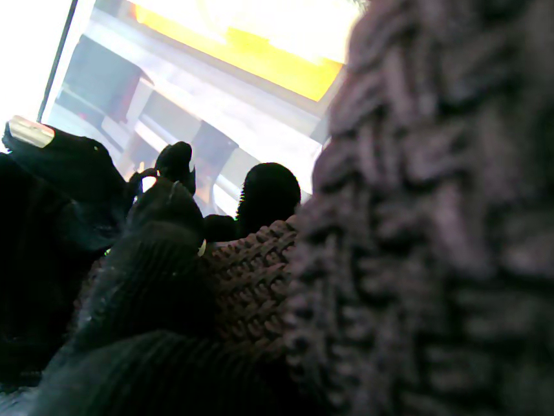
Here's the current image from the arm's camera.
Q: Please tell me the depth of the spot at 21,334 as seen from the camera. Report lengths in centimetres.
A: Close to 13.1 cm.
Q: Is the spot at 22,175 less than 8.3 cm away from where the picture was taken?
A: nope
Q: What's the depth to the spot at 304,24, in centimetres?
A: The camera is 43.2 cm from the spot at 304,24.
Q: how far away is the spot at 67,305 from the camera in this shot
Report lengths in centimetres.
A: About 14.5 cm.
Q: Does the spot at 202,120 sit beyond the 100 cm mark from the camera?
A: nope
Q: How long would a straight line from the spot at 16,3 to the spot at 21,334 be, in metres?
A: It's about 0.991 m.
